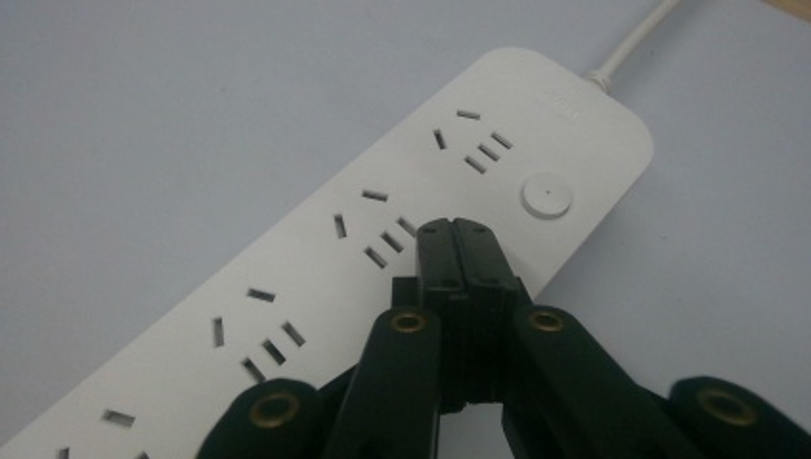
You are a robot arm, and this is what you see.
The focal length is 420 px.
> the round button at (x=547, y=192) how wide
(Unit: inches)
about 0.5 in
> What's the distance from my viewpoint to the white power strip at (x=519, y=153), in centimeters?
about 12.9 cm
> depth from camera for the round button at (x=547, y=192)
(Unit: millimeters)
about 122 mm
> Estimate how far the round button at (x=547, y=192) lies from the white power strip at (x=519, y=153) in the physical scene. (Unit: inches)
about 0.6 in
